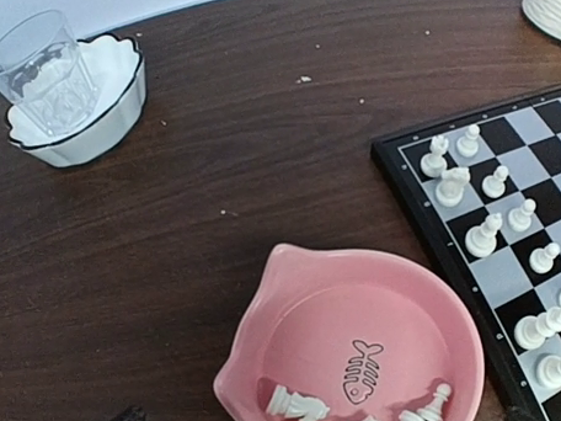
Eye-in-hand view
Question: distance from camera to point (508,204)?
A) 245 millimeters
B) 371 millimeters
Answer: A)

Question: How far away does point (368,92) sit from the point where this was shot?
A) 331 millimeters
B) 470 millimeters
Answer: A)

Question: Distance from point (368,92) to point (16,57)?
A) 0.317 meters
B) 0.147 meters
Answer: A)

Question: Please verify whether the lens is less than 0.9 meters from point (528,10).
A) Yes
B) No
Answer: A)

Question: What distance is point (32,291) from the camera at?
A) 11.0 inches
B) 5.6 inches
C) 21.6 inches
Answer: A)

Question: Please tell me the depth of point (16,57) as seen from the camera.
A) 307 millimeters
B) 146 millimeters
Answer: A)

